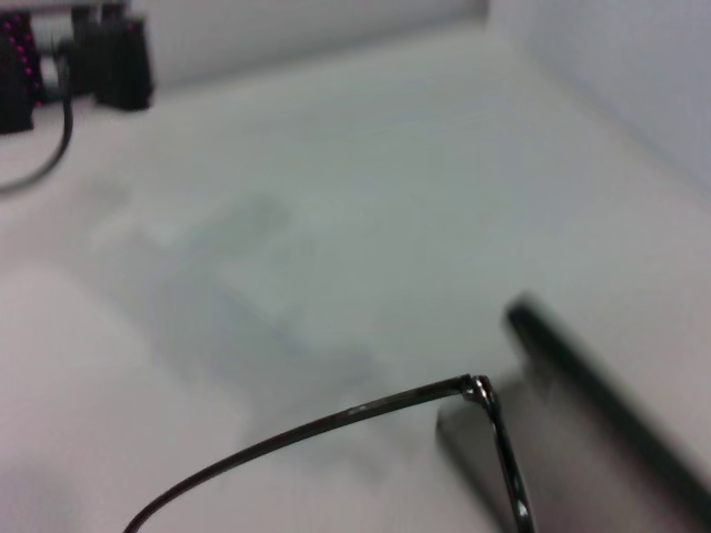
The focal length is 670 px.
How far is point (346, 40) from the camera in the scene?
728 millimetres

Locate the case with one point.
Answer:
(579,372)

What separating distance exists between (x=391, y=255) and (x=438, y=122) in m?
0.178

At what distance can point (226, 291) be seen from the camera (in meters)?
0.498

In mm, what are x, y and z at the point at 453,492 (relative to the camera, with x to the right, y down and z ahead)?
(52, 129, 388)

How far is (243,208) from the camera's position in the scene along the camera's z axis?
1.842ft

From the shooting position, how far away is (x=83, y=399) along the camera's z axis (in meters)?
0.436

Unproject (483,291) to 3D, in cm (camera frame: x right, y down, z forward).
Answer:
(8.8, 1.7, 49.0)

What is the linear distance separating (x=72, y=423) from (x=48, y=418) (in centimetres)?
1.7

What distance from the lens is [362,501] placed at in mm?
386

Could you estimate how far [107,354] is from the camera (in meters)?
0.460

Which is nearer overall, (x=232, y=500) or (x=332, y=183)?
(x=232, y=500)

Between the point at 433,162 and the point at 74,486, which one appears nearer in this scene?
the point at 74,486

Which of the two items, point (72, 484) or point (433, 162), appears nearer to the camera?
point (72, 484)

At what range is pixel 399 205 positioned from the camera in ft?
1.820

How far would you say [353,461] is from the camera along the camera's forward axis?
1.322ft

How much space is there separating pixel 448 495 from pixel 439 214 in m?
0.236

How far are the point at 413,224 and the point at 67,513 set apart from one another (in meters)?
0.312
